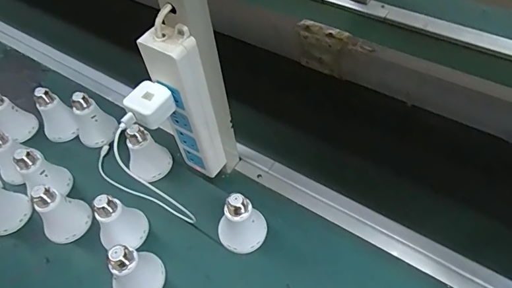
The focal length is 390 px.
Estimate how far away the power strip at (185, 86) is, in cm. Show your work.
Edge pixels: (161, 26), (217, 174)
Actual size ≈ 19.0 cm
Size in pixels = √((217 - 161)² + (174 - 26)²) = 158 px
Depth = focal length × actual size / size in pixels = 390 × 19.0 / 158 = 46.9 cm
